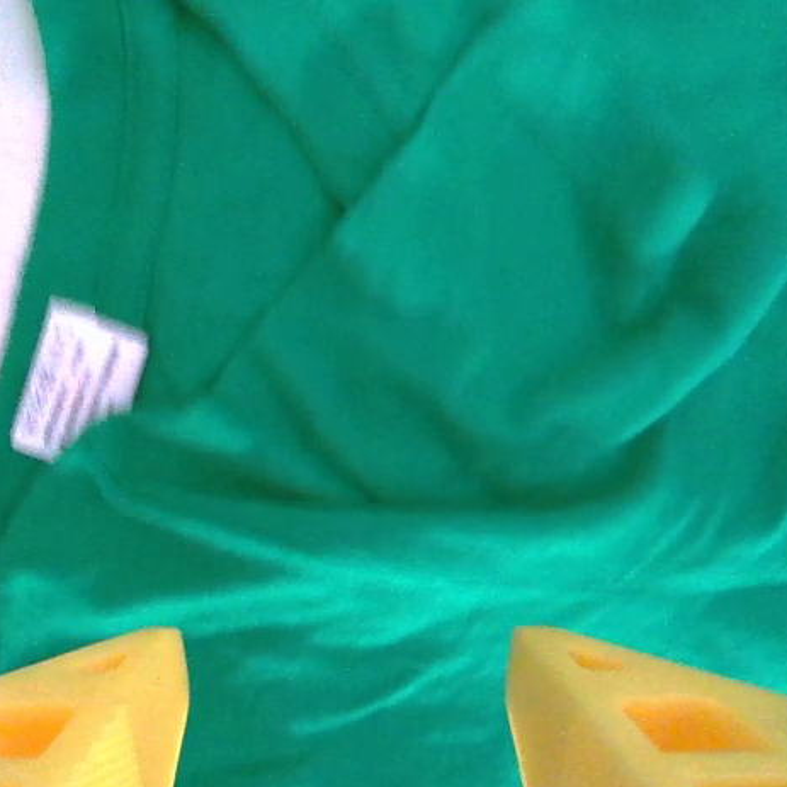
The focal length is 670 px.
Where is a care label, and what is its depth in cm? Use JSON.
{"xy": [90, 357], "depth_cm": 14.1}
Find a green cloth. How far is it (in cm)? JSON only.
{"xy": [507, 289], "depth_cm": 16.3}
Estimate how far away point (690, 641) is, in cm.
18.3
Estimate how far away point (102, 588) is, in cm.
14.3
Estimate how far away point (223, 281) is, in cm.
14.6
